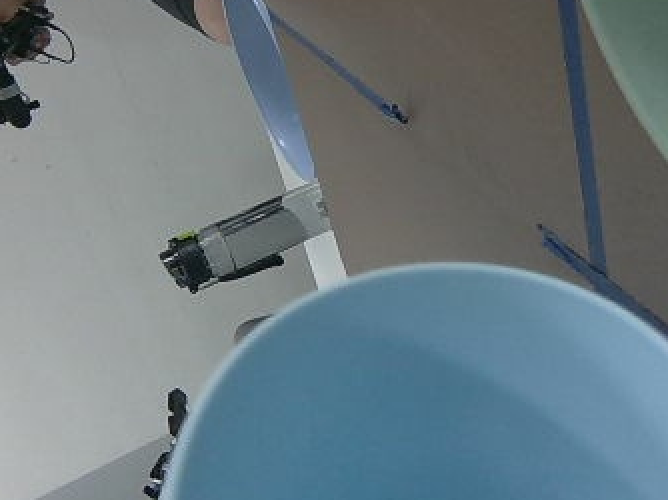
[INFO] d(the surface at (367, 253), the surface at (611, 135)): 416 millimetres
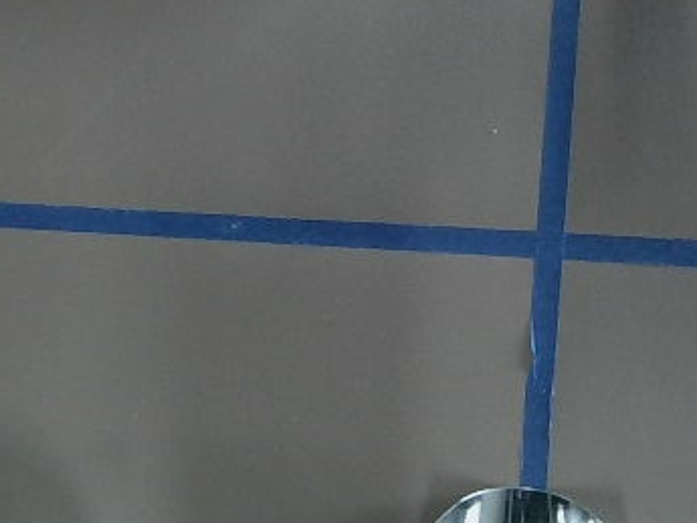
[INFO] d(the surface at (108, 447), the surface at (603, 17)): 248 millimetres
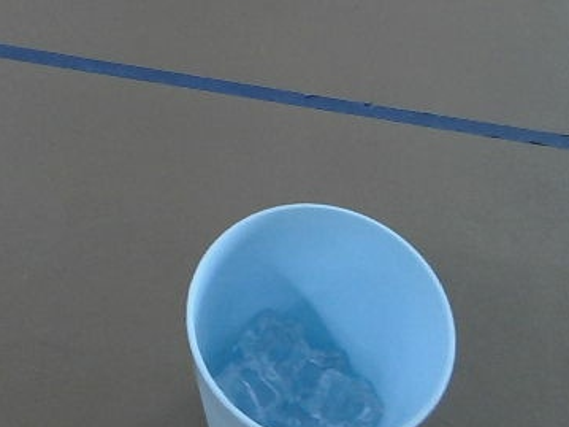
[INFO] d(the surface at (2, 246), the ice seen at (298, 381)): 141 millimetres
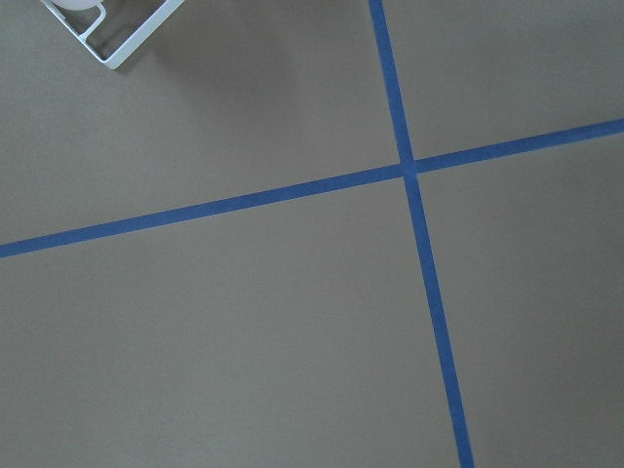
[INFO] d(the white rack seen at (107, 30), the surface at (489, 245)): 332 millimetres
